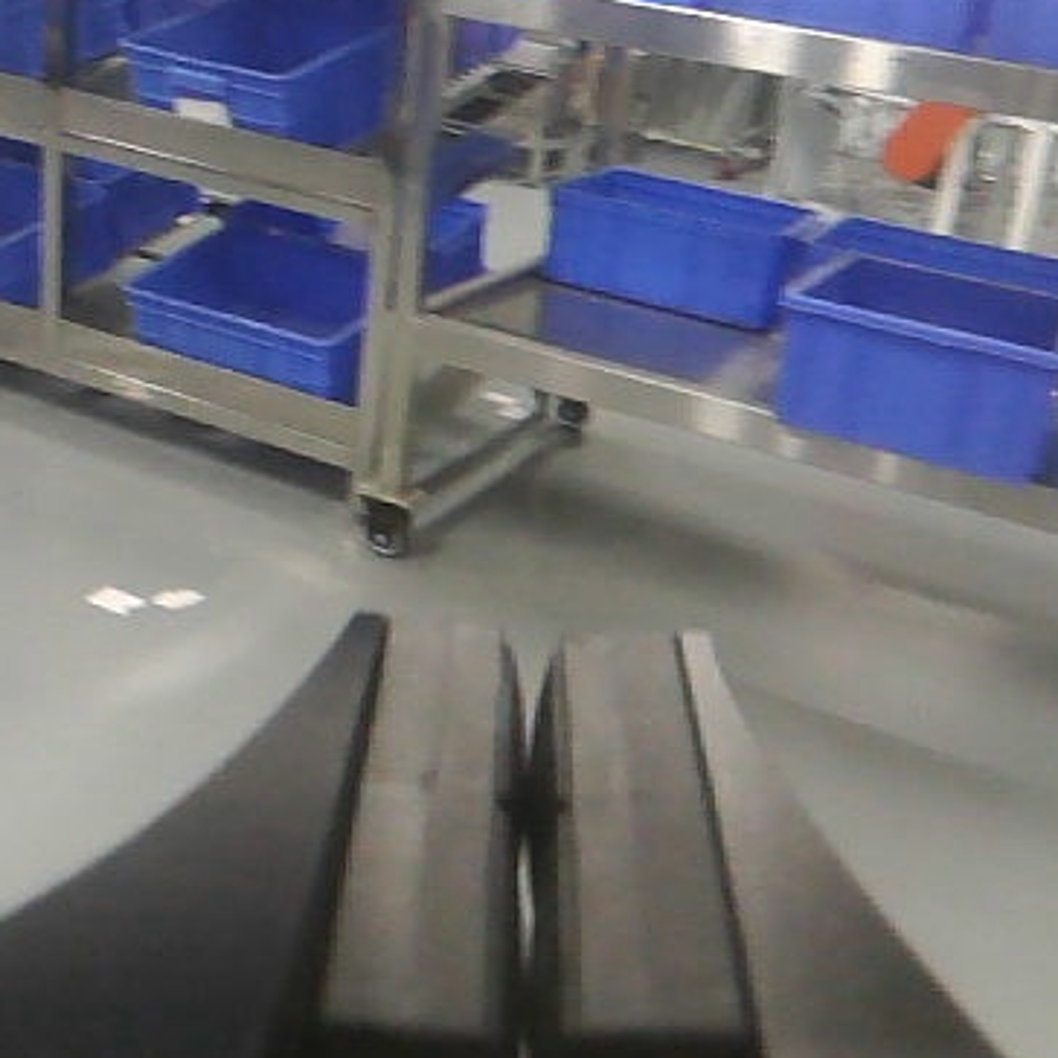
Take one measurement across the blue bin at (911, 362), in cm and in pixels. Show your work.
True size ~ 32.4 cm
Endpoints: (786, 336), (1056, 394)
Apparent size = sqrt((1056 - 786)**2 + (394 - 336)**2) = 276 px
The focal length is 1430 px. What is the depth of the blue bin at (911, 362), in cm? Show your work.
Distance from the camera = focal length * true size / apparent size = 1430 * 32.4 / 276 = 167.9 cm
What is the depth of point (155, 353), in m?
2.36
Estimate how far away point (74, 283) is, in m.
2.52
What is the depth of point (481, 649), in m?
0.11
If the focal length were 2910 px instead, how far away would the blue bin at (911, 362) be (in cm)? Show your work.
Distance from the camera = focal length * true size / apparent size = 2910 * 32.4 / 276 = 341.6 cm
